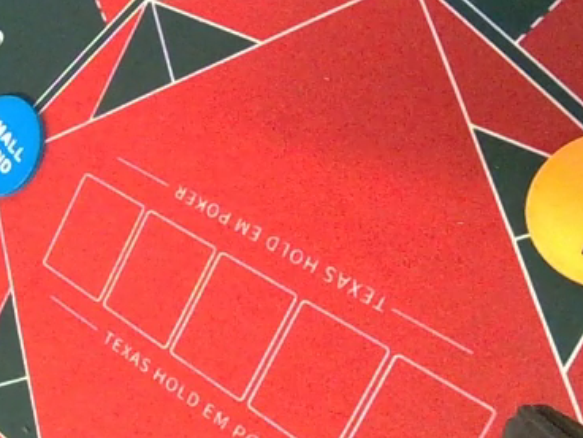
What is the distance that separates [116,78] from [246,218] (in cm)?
8.9

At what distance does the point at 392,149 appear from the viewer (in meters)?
0.225

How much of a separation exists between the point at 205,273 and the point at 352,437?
80 millimetres

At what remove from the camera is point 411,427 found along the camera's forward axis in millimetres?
212

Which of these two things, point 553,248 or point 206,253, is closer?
point 553,248

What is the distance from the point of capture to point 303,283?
22.9cm

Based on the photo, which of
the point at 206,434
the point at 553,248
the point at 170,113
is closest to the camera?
the point at 553,248

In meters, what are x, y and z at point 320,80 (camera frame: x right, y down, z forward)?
(0.010, -0.052, 0.236)

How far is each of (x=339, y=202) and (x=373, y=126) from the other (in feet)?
0.097

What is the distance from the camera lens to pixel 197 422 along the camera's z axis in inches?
9.24

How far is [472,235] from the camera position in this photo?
21.4cm

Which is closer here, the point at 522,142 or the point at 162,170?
the point at 522,142

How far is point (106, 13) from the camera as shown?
0.270 meters

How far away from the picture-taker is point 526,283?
0.207 m

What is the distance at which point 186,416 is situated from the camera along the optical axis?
23.6 cm

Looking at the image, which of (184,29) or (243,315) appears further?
(184,29)

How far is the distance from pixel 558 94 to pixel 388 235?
2.75 inches

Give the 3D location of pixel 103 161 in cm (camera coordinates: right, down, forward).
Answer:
(-8.1, -2.5, 26.1)

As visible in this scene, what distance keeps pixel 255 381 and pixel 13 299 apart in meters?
0.121

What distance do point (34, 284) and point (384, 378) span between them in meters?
0.156

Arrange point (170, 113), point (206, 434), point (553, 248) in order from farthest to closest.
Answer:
point (170, 113)
point (206, 434)
point (553, 248)

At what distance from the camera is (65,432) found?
0.252 meters

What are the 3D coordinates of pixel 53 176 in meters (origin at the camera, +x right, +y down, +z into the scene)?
(-0.107, -0.019, 0.269)
